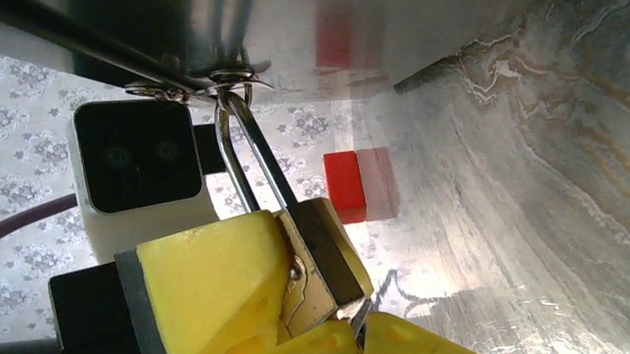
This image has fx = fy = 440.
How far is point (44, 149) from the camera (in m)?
0.64
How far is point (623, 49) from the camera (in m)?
0.06
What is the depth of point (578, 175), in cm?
7.5
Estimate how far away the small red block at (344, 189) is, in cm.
39.7
